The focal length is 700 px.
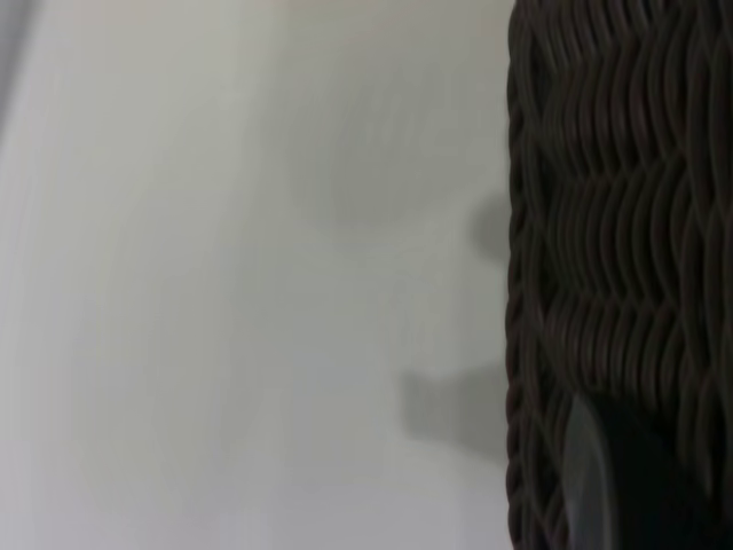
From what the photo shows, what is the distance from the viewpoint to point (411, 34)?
0.939 ft

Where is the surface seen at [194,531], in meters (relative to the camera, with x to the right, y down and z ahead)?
(-0.082, 0.113, 0.321)

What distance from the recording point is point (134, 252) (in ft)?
1.066

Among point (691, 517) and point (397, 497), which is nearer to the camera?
point (691, 517)

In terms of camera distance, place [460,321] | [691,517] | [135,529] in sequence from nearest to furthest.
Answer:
[691,517] → [460,321] → [135,529]

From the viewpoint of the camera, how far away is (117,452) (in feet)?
1.085

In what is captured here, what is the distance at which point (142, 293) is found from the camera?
0.325 meters

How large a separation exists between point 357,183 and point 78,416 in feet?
0.574

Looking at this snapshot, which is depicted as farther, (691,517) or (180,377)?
(180,377)

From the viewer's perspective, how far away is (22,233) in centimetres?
34.2

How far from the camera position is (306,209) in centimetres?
30.1

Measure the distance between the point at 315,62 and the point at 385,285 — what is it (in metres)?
0.099

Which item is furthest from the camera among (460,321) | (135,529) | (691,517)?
(135,529)

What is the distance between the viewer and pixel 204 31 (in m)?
0.312

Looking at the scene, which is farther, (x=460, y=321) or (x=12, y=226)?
(x=12, y=226)

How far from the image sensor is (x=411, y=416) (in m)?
0.291

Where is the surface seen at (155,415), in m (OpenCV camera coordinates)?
(-0.101, 0.061, 0.325)

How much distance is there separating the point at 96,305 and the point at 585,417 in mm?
271

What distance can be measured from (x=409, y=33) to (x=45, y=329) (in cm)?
21.9

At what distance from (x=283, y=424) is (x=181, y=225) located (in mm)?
101

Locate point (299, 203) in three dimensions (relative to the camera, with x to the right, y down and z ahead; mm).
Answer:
(-32, -35, 302)

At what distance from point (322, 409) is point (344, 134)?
118 mm

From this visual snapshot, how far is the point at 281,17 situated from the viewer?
30.2cm
